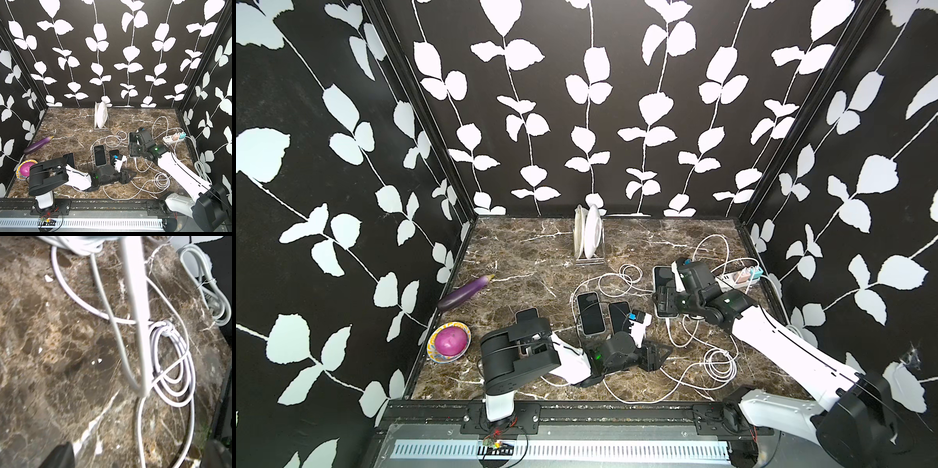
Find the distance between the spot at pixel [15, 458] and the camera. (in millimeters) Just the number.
146

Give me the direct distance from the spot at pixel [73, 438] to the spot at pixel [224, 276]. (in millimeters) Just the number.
463

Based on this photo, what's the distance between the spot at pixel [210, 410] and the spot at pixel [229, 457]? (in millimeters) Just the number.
256

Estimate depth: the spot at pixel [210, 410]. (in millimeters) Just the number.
319

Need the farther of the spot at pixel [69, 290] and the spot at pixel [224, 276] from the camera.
spot at pixel [224, 276]

